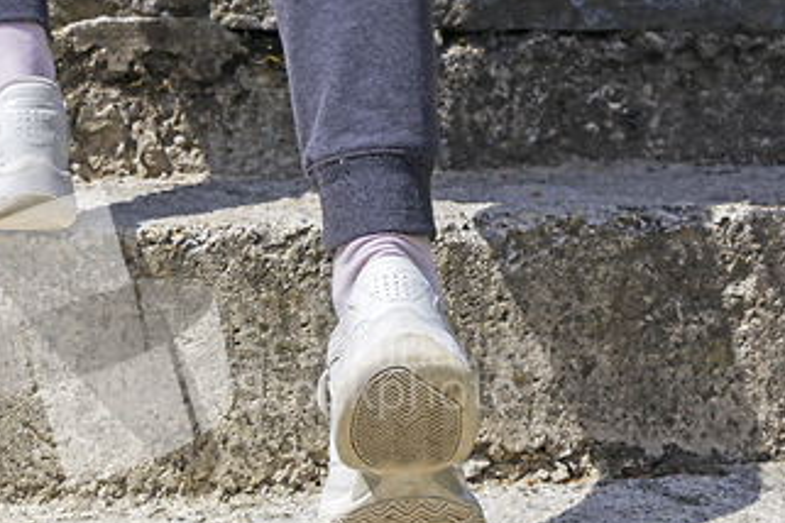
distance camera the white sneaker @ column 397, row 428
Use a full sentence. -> From the viewpoint of this photo, the white sneaker @ column 397, row 428 is 86.8 centimetres away.
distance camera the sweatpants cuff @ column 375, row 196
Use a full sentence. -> From the viewpoint of this photo, the sweatpants cuff @ column 375, row 196 is 92.5 centimetres away.
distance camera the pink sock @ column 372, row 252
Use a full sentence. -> From the viewpoint of this photo, the pink sock @ column 372, row 252 is 93.3 centimetres away.
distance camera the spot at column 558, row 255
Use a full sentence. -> From the viewpoint of this photo, the spot at column 558, row 255 is 113.1 centimetres away.
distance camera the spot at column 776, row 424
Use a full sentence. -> From the viewpoint of this photo, the spot at column 776, row 424 is 115.1 centimetres away.
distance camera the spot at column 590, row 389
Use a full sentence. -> From the viewpoint of this photo, the spot at column 590, row 389 is 114.1 centimetres away.
